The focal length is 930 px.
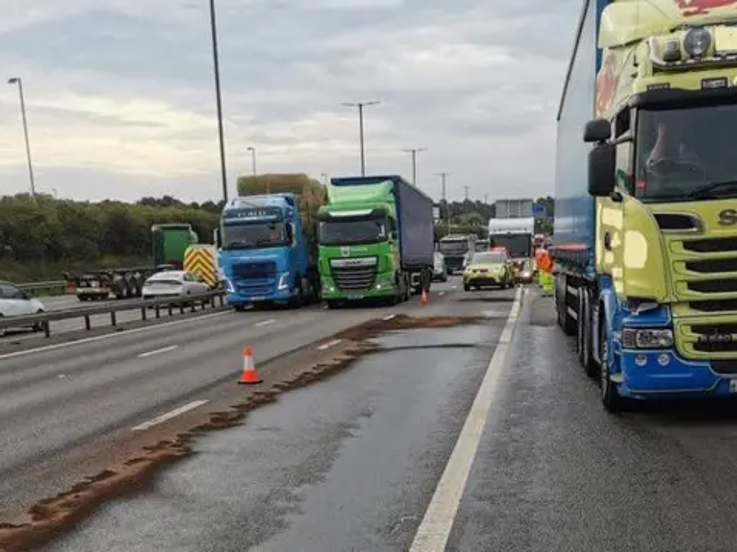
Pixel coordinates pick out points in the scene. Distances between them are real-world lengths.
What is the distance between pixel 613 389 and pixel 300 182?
89.8ft

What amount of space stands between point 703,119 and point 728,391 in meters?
2.28

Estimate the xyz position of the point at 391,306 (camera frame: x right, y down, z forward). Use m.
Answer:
(0.73, 0.98, 29.45)

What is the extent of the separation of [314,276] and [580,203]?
22.1m

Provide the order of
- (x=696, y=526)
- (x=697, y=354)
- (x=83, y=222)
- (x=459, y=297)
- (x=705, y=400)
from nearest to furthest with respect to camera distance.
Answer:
(x=696, y=526), (x=697, y=354), (x=705, y=400), (x=459, y=297), (x=83, y=222)

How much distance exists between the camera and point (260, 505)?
19.7 ft

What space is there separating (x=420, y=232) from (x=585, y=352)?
25161mm

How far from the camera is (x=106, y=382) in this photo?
13.0 metres

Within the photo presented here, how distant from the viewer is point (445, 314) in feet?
79.1

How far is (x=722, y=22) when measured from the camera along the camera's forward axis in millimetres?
8238

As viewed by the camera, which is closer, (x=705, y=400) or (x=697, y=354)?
(x=697, y=354)

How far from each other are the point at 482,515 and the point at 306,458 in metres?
2.16

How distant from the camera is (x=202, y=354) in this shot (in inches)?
644

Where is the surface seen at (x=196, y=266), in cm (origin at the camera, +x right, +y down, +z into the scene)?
(-829, -44, 4487)

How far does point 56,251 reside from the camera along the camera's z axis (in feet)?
210

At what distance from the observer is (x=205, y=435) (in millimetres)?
8530

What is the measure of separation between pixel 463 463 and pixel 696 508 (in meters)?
1.90

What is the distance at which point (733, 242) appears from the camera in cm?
739

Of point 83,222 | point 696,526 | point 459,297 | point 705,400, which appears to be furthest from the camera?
point 83,222

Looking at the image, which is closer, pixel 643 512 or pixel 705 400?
pixel 643 512

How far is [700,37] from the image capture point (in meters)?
7.61

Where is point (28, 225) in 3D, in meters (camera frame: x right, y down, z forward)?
(-21.86, -3.26, 60.06)

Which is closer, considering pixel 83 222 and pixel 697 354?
pixel 697 354
